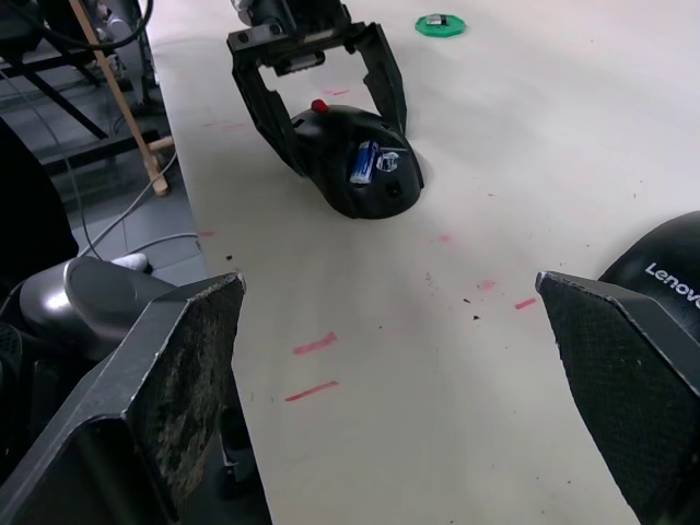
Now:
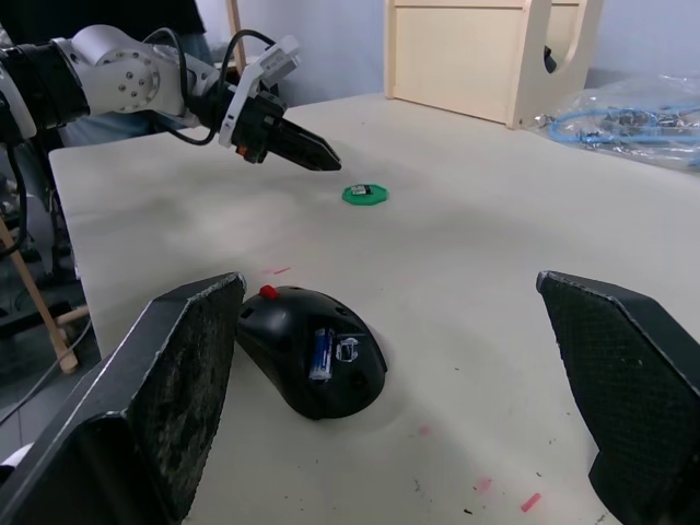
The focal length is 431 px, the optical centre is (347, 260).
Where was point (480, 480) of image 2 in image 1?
[484, 281]
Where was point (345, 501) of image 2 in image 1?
[364, 278]
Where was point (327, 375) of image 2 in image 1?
[366, 180]
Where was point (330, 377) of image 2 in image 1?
[369, 183]
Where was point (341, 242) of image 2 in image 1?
[406, 70]
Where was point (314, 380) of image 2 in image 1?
[354, 183]
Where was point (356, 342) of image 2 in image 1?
[396, 157]
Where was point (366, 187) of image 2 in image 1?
[443, 17]
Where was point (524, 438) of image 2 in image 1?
[536, 256]
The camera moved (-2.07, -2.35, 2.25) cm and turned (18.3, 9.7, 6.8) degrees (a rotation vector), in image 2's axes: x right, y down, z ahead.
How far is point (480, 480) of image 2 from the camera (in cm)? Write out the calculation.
Match in image 1: (484, 281)
Lens distortion: small
Corrected for the turn = (484, 281) rotated by (-18.3, -9.7, -6.8) degrees = (423, 409)
Parallax in y = 409 - 480 = -71 px
Pixels from centre = 409 - 260 = 149 px
Depth = (focal length * move down - pixels from centre * move ahead) / parallax = (431 * (-2.35) - 149 * 2.25) / (-71) = (-1012.85 - 335.25) / (-71) = -1348.1 / (-71) = 19.0 cm
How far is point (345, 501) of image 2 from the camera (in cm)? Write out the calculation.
Match in image 1: (364, 278)
Lens distortion: small
Corrected for the turn = (364, 278) rotated by (-18.3, -9.7, -6.8) degrees = (300, 426)
Parallax in y = 426 - 501 = -75 px
Pixels from centre = 426 - 260 = 166 px
Depth = (focal length * move down - pixels from centre * move ahead) / parallax = (431 * (-2.35) - 166 * 2.25) / (-75) = (-1012.85 - 373.5) / (-75) = -1386.35 / (-75) = 18.5 cm
